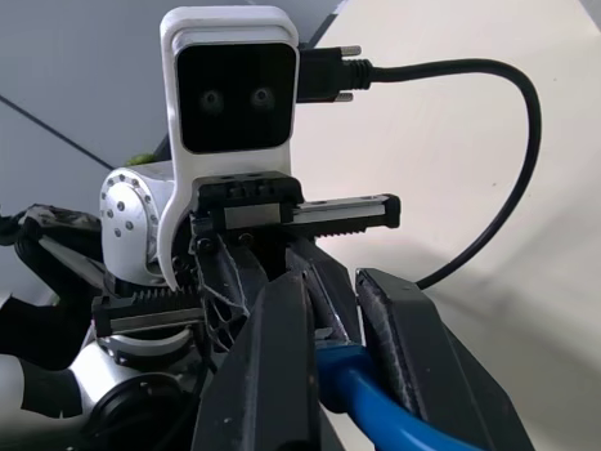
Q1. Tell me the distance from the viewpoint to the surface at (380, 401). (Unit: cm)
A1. Approx. 6.6 centimeters.

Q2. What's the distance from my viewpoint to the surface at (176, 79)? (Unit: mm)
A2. Approx. 160 millimeters.

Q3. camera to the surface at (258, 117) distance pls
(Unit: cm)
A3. Approx. 17.6 centimeters.

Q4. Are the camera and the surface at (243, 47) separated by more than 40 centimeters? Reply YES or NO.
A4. NO.

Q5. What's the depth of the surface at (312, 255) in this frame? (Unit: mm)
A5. Approx. 143 millimeters.

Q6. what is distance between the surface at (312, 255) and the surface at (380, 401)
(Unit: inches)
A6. Approx. 3.1 inches.

